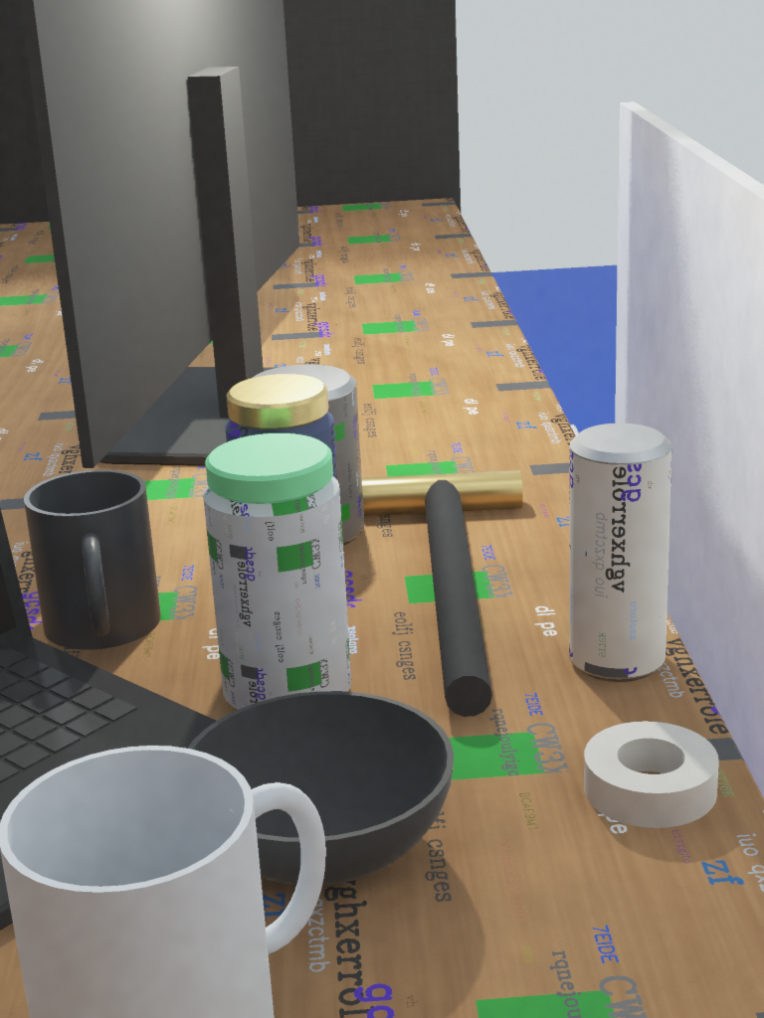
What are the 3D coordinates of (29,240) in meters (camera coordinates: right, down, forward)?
(-0.453, -0.346, 1.930)

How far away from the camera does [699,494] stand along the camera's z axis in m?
1.74

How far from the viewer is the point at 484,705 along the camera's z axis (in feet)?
2.59

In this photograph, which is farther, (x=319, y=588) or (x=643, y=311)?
(x=643, y=311)

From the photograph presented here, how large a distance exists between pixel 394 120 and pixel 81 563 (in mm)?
1284

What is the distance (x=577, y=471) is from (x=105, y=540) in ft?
0.90

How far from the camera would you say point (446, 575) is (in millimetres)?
899

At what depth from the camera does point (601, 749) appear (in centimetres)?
72.4

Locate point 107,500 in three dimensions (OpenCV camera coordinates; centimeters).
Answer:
(-16.8, -0.5, 92.0)

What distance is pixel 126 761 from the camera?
57.4 centimetres

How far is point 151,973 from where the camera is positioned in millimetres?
508

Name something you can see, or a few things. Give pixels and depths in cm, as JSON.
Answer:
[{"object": "hammer", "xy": [451, 565], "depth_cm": 90.9}, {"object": "monitor", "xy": [161, 208], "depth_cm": 107.2}]

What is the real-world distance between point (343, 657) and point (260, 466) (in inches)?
4.67

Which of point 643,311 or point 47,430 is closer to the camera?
point 47,430

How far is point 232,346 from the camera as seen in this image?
1.20 m

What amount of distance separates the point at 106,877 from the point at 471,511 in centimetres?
50.9

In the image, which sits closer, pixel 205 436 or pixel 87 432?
pixel 87 432

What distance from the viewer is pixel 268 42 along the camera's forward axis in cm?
135.5
